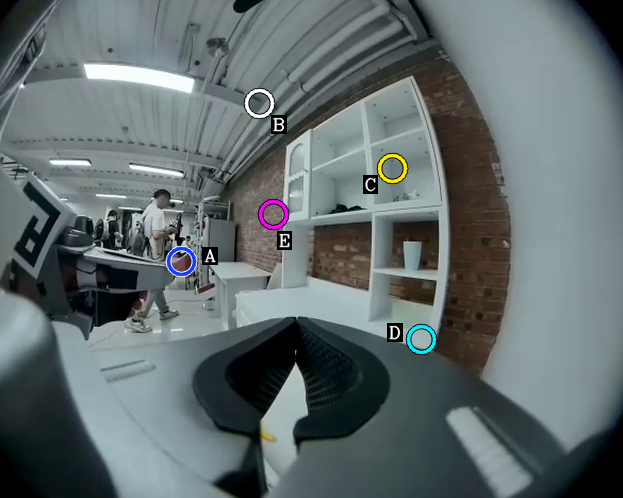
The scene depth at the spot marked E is 1.93 metres.
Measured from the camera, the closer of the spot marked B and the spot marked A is the spot marked B.
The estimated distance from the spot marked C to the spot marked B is 1.92 metres.
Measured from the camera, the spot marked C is 0.80 metres away.
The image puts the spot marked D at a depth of 0.50 metres.
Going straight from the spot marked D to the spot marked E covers 1.85 metres.
